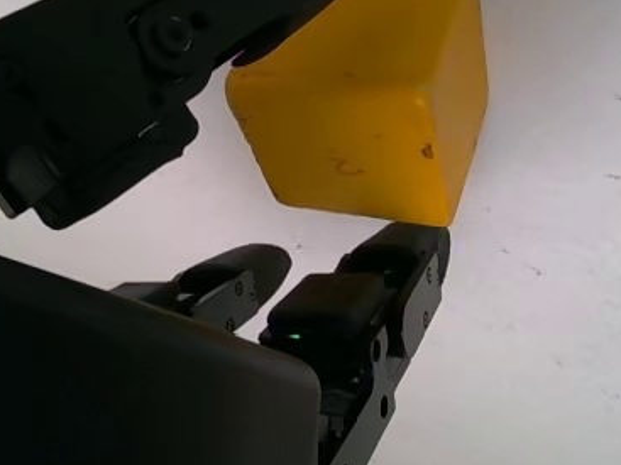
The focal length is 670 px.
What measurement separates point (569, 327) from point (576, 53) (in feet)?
0.480

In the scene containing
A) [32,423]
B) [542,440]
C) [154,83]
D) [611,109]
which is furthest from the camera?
[542,440]

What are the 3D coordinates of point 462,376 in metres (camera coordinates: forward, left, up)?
(0.364, -0.080, -0.076)

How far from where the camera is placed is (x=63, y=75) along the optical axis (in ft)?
0.260

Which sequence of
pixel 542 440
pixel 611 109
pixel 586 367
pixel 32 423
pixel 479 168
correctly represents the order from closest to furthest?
pixel 32 423
pixel 611 109
pixel 479 168
pixel 586 367
pixel 542 440

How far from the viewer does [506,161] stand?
0.207 metres

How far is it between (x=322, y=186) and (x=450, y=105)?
0.033m

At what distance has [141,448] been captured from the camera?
0.228ft

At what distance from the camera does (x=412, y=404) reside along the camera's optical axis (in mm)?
439

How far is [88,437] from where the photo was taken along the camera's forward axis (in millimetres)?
64

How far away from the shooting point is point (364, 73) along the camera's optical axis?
13.2cm

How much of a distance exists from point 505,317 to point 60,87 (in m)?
0.246

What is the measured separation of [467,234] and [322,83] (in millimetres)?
131

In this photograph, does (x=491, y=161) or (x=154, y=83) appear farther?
(x=491, y=161)

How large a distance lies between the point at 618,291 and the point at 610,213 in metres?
0.046

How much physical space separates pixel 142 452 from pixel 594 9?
0.137 metres

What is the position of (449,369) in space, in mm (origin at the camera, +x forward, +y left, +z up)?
(364, -73, -73)

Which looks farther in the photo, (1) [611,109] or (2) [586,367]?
(2) [586,367]

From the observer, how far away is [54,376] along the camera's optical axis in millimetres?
61

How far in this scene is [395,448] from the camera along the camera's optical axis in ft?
1.812

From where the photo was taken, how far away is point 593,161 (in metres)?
0.193

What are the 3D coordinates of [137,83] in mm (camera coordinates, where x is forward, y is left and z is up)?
(86, 23, 20)

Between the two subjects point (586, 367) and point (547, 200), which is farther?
point (586, 367)
